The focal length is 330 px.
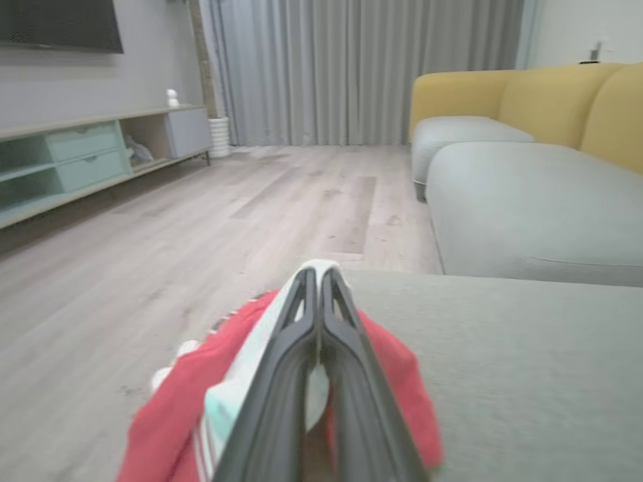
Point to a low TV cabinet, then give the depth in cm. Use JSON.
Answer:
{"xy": [43, 167], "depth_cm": 150.2}

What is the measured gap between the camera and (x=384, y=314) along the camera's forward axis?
359 millimetres

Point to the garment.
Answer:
(177,409)

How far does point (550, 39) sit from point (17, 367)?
3470 millimetres

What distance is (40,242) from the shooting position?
153.1 centimetres

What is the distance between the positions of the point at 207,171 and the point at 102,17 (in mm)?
1177

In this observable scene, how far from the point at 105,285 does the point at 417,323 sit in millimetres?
1197

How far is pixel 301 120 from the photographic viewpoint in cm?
369.2

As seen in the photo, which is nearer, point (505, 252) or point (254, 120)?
point (505, 252)

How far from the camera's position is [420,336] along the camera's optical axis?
31.8cm

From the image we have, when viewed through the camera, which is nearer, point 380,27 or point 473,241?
point 473,241

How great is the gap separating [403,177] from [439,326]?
2122 mm

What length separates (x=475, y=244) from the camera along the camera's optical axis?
2.266 ft

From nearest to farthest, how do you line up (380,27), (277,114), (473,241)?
(473,241)
(380,27)
(277,114)

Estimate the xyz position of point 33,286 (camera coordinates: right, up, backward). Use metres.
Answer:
(-1.068, -0.167, -1.158)

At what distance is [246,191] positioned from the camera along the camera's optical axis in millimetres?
2145

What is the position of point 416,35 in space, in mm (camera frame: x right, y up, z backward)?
(915, 1971, -3170)

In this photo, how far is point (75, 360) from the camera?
810mm

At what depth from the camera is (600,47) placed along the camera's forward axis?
5.802 feet
